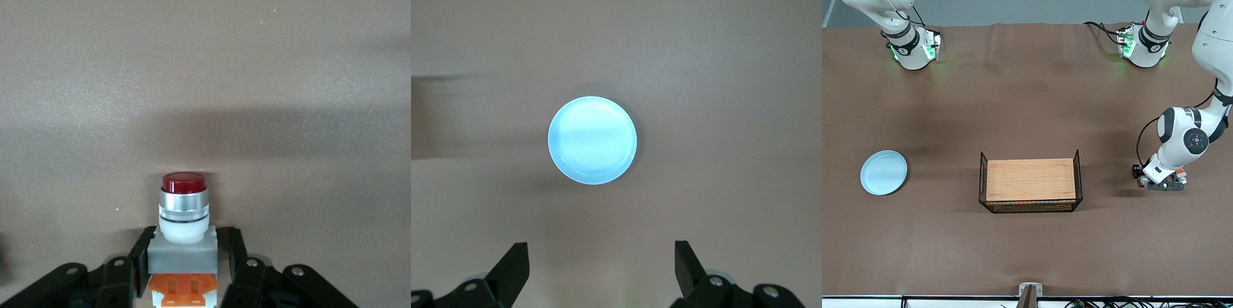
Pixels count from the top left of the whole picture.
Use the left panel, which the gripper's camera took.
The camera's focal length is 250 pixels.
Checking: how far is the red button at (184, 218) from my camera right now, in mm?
approximately 128 millimeters
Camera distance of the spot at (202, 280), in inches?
approximately 5.2 inches
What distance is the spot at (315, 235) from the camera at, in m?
approximately 0.160 meters
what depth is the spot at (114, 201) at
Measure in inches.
approximately 6.0 inches
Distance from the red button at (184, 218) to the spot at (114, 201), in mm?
approximately 51 millimeters
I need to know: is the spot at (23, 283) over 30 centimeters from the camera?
no
